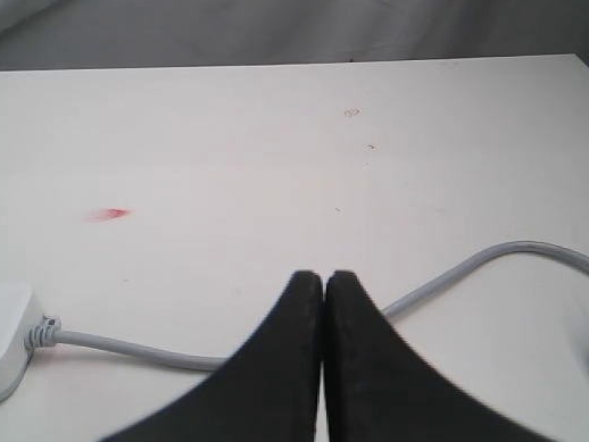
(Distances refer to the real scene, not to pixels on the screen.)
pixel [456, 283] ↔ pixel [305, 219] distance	0.12 m
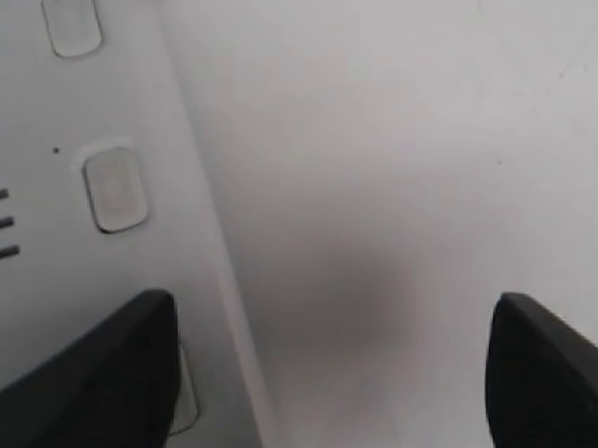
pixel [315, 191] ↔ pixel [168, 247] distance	0.04 m
